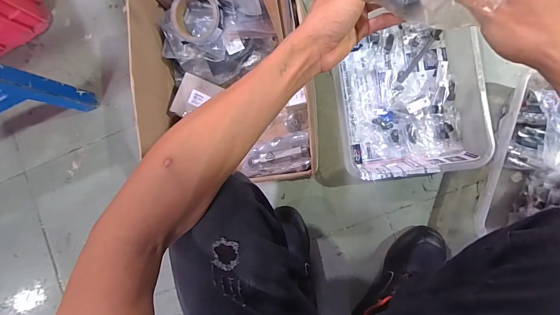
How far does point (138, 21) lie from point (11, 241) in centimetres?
64.9

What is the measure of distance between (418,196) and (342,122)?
0.23 m

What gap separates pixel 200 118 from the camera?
26.3 cm

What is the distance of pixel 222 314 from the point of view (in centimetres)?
30.6

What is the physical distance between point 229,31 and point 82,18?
39.3cm

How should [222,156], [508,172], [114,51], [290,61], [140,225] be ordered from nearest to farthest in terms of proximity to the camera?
[140,225] < [222,156] < [290,61] < [508,172] < [114,51]

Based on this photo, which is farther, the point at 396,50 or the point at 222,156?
the point at 396,50

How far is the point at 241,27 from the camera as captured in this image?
579mm

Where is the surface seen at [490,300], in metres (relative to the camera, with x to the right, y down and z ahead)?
(0.208, 0.141, 0.298)

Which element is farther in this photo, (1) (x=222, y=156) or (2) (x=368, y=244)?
(2) (x=368, y=244)

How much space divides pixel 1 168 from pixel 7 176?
0.02 m

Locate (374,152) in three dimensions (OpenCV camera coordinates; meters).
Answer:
(0.202, -0.011, 0.647)

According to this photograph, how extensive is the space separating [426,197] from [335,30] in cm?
48.0

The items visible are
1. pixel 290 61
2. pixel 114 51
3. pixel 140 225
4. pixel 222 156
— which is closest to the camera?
pixel 140 225

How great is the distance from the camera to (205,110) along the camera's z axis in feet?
0.88

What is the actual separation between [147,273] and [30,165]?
70.3 cm

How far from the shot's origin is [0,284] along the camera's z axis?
78.7 centimetres

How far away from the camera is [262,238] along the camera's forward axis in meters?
0.30

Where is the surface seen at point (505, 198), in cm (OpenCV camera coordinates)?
(46.1, 8.5, 61.9)

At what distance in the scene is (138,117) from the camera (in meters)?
0.53

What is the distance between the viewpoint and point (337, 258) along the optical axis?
0.66m

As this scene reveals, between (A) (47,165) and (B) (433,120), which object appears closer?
(B) (433,120)

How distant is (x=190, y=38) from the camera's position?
0.58m
